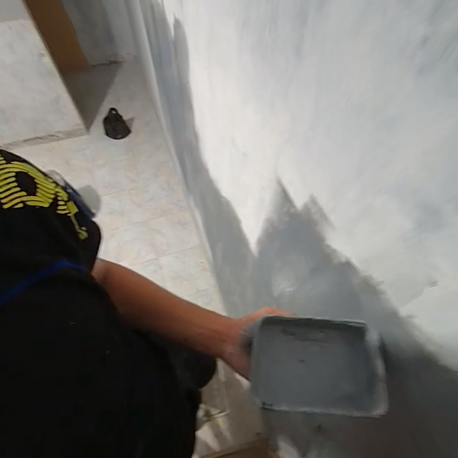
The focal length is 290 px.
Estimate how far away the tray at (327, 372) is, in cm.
40.0
